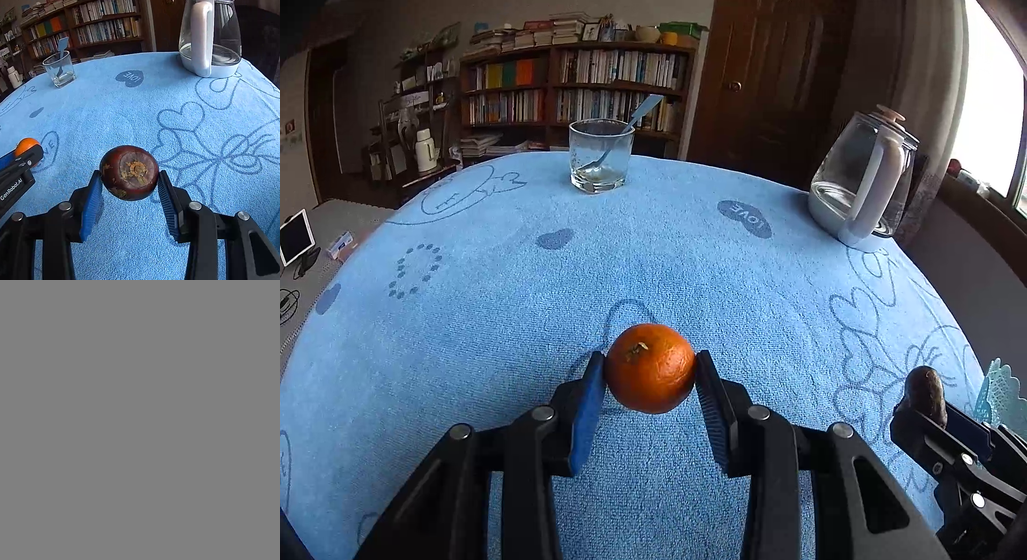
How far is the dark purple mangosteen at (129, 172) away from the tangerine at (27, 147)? 14.0 cm
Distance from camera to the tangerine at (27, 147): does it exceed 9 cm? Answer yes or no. yes
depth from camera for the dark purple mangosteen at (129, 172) 10.6 cm
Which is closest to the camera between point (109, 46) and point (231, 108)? point (231, 108)
